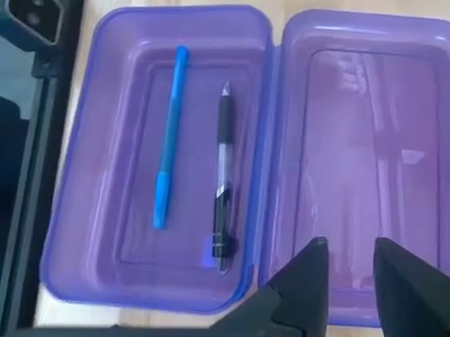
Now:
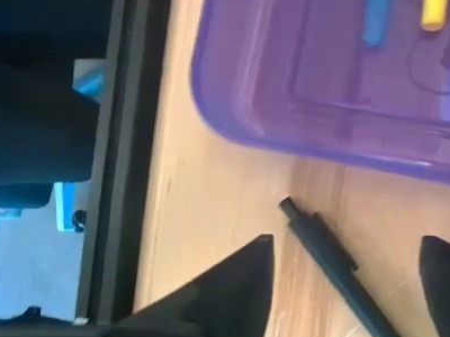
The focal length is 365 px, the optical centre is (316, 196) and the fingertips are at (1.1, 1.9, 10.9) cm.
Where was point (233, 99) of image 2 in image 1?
[81, 267]
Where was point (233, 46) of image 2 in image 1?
[78, 238]
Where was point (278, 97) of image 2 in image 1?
[110, 262]
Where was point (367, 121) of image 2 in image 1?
[163, 271]
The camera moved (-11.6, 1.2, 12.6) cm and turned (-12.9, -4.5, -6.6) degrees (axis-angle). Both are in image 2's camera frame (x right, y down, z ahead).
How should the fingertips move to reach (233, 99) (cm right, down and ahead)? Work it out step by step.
Same point in image 1: (81, 267)
Lens distortion: small
With the camera's turn undone = (81, 267) rotated by (12.9, 4.5, 6.6) degrees = (120, 159)
Disparity in x = 120 − 233 = -113 px
Pixels from centre = 120 − 316 = -196 px
Depth = (focal length × move right − pixels from centre × move ahead) / disparity = (365 × (-11.6) − (-196) × 12.6) / (-113) = (-4234 − (-2469.6)) / (-113) = -1764.4 / (-113) = 15.6 cm
Right of the camera = (x − centre x) × depth / focal length = (233 − 316) × 15.6 / 365 = -3.5 cm
Down from the camera = (y − centre y) × depth / focal length = (99 − 196) × 15.6 / 365 = -4.1 cm
From the fingertips = (right, down, depth) − fingertips = (-3.5, -4.1, 15.6) − (1.1, 1.9, 10.9) = (-4.6, -6.0, 4.7) cm
Between the fingers? no
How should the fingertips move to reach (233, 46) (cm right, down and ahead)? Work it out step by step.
Same point in image 1: (78, 238)
Lens distortion: small
With the camera's turn undone = (78, 238) rotated by (12.9, 4.5, 6.6) degrees = (117, 131)
Disparity in x = 117 − 233 = -116 px
Pixels from centre = 117 − 316 = -199 px
Depth = (focal length × move right − pixels from centre × move ahead) / disparity = (365 × (-11.6) − (-199) × 12.6) / (-116) = (-4234 − (-2507.4)) / (-116) = -1726.6 / (-116) = 14.9 cm
Right of the camera = (x − centre x) × depth / focal length = (233 − 316) × 14.9 / 365 = -3.4 cm
Down from the camera = (y − centre y) × depth / focal length = (46 − 196) × 14.9 / 365 = -6.1 cm
From the fingertips = (right, down, depth) − fingertips = (-3.4, -6.1, 14.9) − (1.1, 1.9, 10.9) = (-4.5, -8.0, 4.0) cm
Between the fingers? no
